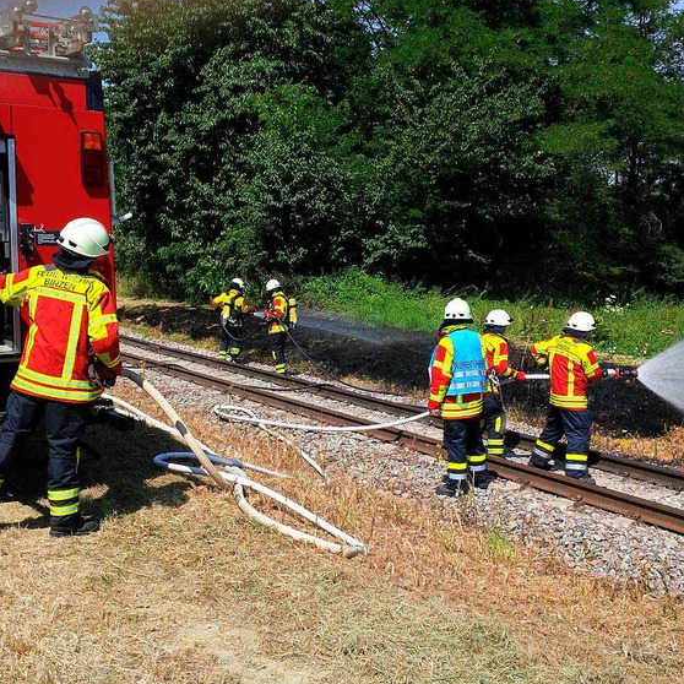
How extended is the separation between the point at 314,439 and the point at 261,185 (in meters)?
11.6

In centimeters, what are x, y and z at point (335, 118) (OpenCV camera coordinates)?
(-18, -589, 2140)

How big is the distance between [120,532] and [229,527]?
72 cm

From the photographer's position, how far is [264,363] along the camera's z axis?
15.3m

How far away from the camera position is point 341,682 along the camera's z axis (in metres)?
3.63

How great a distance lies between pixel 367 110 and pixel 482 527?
19.4 metres

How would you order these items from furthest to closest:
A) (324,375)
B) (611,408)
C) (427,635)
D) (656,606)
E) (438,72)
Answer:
(438,72) > (324,375) > (611,408) > (656,606) > (427,635)

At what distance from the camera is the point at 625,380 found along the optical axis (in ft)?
37.6

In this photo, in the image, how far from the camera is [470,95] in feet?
69.4

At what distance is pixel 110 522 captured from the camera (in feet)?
18.2

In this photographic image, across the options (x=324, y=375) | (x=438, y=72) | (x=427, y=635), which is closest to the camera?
(x=427, y=635)

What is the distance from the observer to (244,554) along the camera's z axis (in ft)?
16.6

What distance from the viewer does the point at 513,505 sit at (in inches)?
266

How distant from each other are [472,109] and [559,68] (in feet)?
11.4

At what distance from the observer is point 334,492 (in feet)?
22.1

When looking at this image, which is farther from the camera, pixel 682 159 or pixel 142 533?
pixel 682 159

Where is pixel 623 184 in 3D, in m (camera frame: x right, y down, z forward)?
(9.45, -5.29, 27.44)

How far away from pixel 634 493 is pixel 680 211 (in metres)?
22.3

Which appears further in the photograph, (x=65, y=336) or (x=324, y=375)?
(x=324, y=375)

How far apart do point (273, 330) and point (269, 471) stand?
645 centimetres

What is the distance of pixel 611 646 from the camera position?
4164 millimetres

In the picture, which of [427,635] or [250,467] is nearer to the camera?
[427,635]

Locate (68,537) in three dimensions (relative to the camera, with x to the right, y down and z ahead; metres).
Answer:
(-1.78, 1.27, 5.27)
